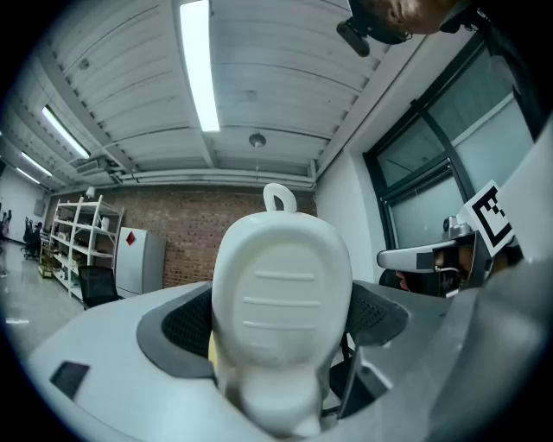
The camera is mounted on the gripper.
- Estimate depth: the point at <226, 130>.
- 1.47 m
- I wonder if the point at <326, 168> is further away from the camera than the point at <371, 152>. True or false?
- true
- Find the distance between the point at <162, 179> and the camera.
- 1.70 m
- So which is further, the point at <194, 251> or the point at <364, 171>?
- the point at <194, 251>
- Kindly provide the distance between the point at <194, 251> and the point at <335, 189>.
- 2.31 m
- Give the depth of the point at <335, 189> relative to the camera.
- 1.79 m
